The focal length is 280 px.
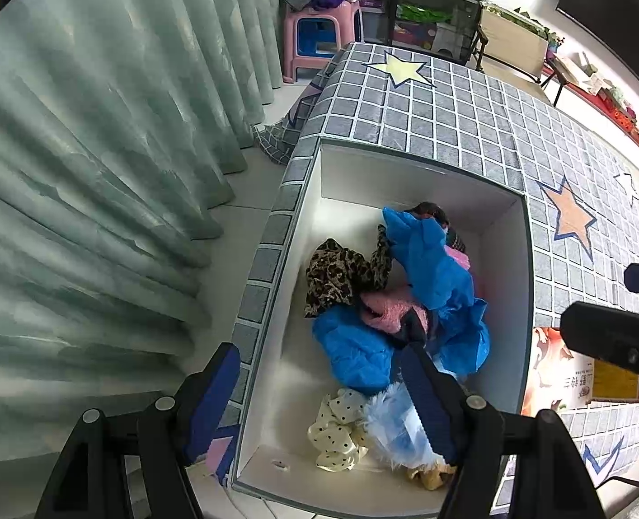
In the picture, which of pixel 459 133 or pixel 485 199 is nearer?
pixel 485 199

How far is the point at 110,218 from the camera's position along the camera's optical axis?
0.44 meters

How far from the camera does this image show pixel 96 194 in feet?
1.25

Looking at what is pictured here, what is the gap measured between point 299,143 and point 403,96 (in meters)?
0.19

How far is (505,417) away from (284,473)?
0.18m

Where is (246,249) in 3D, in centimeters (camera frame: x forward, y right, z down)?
(89.5, -24.2, -3.4)

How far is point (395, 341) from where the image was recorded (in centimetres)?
21.3

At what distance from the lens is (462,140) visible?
34.4cm

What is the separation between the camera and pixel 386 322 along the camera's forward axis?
0.620 feet

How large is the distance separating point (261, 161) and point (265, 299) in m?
0.86

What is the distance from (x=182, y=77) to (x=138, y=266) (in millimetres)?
480

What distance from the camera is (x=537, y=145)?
1.144 feet

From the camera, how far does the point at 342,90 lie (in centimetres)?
37.2

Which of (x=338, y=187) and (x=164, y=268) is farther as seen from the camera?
(x=164, y=268)

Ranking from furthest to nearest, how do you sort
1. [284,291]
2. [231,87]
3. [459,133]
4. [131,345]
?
1. [231,87]
2. [131,345]
3. [459,133]
4. [284,291]

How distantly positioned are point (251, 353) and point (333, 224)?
15.9cm

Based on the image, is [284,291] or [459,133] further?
[459,133]

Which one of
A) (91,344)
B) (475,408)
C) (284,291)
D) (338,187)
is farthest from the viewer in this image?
(91,344)

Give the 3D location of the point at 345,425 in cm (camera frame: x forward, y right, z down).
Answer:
(20.0, 2.2, 13.7)

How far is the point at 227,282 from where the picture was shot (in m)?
0.86

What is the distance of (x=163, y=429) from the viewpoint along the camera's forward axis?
0.06 metres

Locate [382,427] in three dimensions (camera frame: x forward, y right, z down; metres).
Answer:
(0.165, 0.045, 0.117)

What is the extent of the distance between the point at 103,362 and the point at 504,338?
66.1 cm
